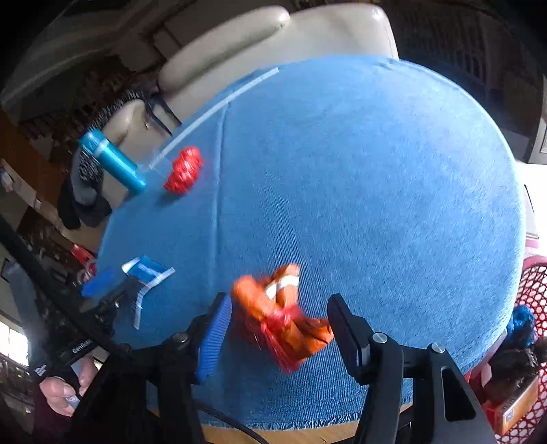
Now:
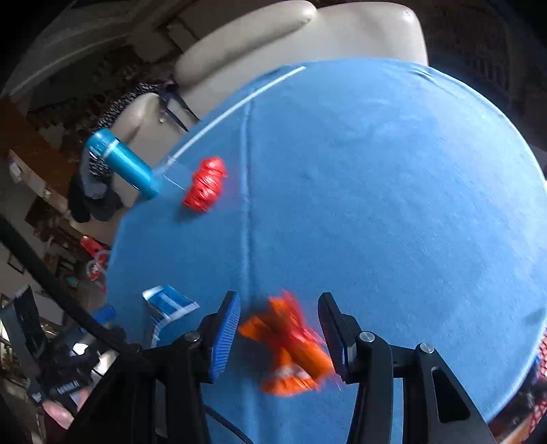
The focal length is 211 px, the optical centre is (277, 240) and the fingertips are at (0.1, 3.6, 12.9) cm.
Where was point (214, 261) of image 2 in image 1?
[188, 232]
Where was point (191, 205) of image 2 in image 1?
[172, 188]
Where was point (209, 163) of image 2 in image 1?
[187, 151]
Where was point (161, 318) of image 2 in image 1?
[142, 286]
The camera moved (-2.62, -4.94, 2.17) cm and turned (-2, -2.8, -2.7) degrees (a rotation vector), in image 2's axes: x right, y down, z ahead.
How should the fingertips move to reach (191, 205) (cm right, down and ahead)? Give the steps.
Same point in image 1: (172, 188)
Lens distortion: too large to triangulate
Depth by eye ≈ 27.1 cm
Right of the camera ≈ -11.8 cm
Down from the camera ≈ -4.8 cm
Offset = (right, down, depth) - fingertips = (-11.8, -4.8, 27.1) - (0.1, 3.6, 12.9) = (-11.9, -8.4, 14.2) cm
Would closing now pinch that exact spot? no
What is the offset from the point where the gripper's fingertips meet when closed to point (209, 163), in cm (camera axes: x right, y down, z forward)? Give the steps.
Same point in image 1: (187, 151)
Lens distortion: too large to triangulate
Depth by eye ≈ 26.7 cm
Right of the camera ≈ -9.4 cm
Down from the camera ≈ -10.8 cm
Offset = (right, down, depth) - fingertips = (-9.4, -10.8, 26.7) - (0.1, 3.6, 12.9) = (-9.5, -14.4, 13.8) cm
Would closing now pinch that exact spot? no
